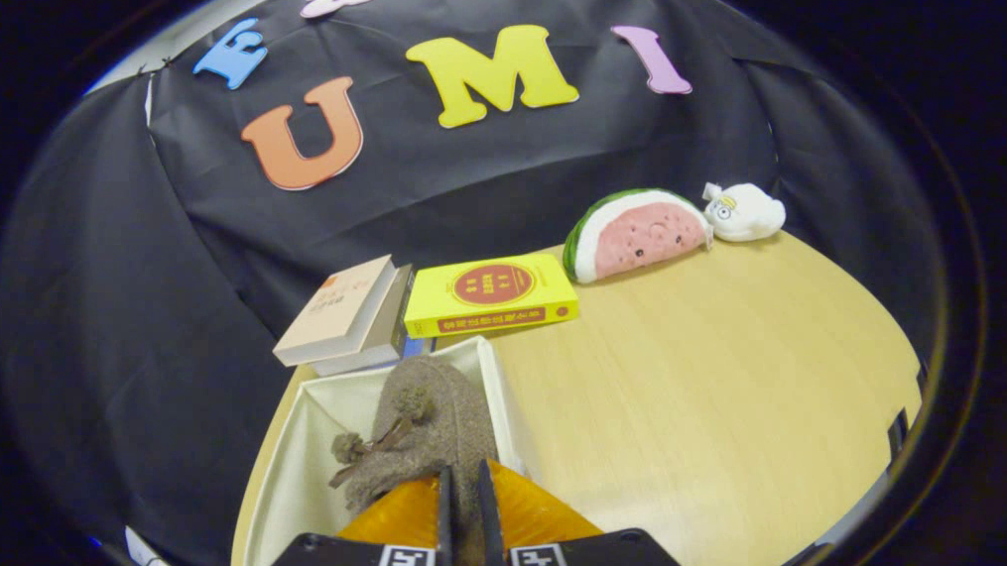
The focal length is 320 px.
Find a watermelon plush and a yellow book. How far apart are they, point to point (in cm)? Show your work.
Watermelon plush: pixel (641, 228), depth ≈ 47.5 cm
Yellow book: pixel (508, 292), depth ≈ 50.4 cm
Offset in the image plane ≈ 26.9 cm
Depth offset = 50.4 - 47.5 = 2.9 cm
Straight-line distance = √(offset in the image plane² + depth offset²) = √(26.9² + 2.9²) = 27.1 cm
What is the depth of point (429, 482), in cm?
11.9
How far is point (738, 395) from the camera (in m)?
0.267
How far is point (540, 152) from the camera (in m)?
0.661
